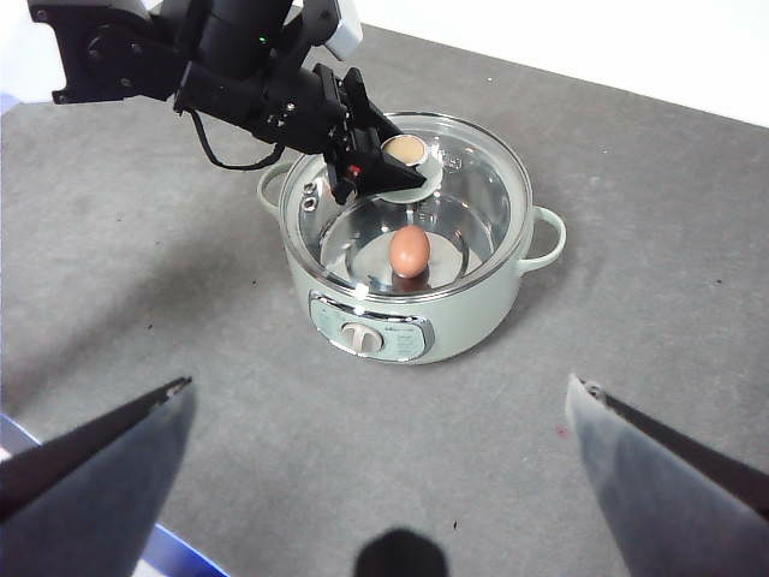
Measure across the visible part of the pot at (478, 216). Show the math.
Actual size ≈ 24.0 cm
Opposite edges: (297, 289), (530, 188)
Size in the image = √((530 - 297)² + (289 - 188)²) = 254 px
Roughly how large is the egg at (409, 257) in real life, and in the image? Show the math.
Actual size ≈ 5.5 cm
Opposite edges: (409, 225), (409, 278)
Size in the image = 278 - 225 = 53 px
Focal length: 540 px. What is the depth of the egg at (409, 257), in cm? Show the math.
Distance = focal length · actual size / size in the image = 540 · 5.5 / 53 = 56.0 cm
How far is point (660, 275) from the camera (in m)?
0.61
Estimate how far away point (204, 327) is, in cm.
60.8
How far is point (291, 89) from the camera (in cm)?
38.1
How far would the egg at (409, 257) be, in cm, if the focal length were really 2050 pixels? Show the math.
Distance = focal length · actual size / size in the image = 2050 · 5.5 / 53 = 212.7 cm
